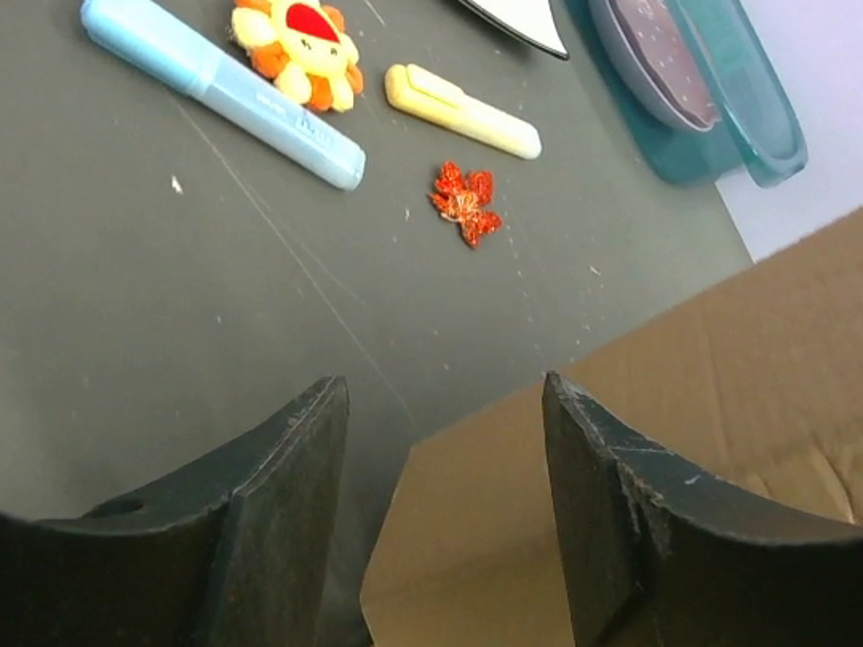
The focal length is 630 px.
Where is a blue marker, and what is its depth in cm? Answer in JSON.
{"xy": [122, 19], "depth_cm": 21.3}
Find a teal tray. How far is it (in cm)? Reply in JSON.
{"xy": [766, 107], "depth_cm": 64.2}
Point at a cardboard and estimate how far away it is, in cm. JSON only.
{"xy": [793, 379], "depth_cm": 12.9}
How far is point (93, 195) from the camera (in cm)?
20.2
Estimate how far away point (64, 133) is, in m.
0.20
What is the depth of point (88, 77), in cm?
21.5
